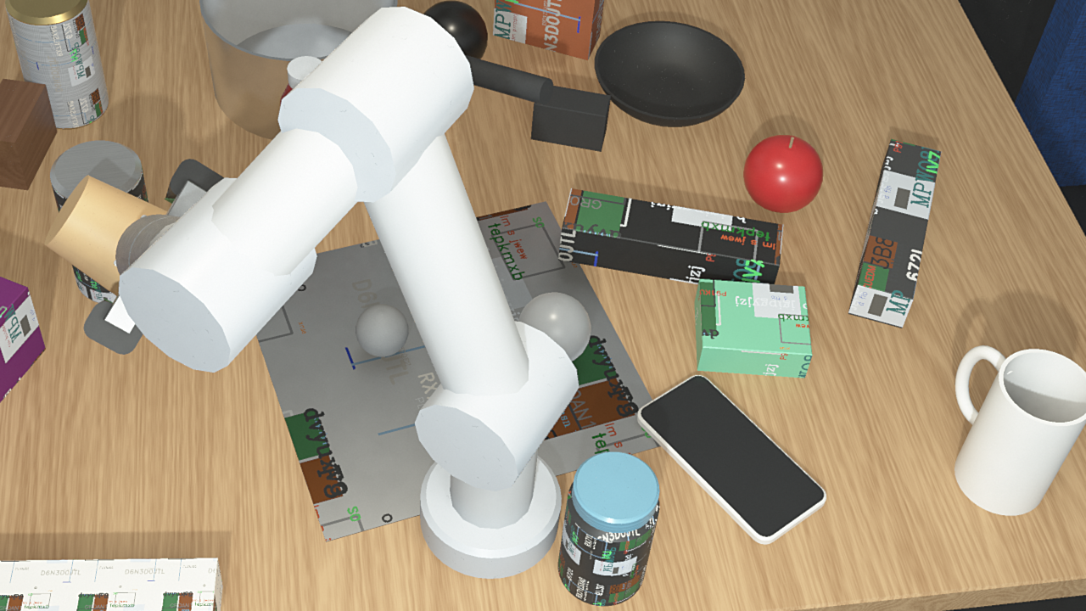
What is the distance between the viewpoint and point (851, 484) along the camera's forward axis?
1103 mm

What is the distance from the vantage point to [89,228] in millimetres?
1018

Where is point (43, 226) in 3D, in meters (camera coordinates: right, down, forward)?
(-0.411, -0.065, 1.218)

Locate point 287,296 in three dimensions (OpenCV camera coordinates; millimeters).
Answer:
(-145, -5, 839)

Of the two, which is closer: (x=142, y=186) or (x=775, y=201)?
(x=142, y=186)

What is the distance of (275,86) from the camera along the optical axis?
1.25 metres

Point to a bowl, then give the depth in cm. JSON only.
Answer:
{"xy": [668, 73], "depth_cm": 139.4}

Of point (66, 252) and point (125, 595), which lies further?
point (66, 252)

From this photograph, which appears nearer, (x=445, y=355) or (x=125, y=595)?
(x=445, y=355)

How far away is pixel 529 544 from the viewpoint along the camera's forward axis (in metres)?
1.01

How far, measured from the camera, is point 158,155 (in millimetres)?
1281

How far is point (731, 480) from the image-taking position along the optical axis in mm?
1087

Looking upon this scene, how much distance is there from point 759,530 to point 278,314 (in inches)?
16.19

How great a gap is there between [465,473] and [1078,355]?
1.807 feet

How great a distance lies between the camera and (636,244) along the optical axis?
1200 millimetres

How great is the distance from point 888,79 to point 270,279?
798mm

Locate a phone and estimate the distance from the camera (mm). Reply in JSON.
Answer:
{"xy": [731, 459], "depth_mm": 1099}

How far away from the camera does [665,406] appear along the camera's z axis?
1128 millimetres

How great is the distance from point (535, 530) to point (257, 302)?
30.0 centimetres
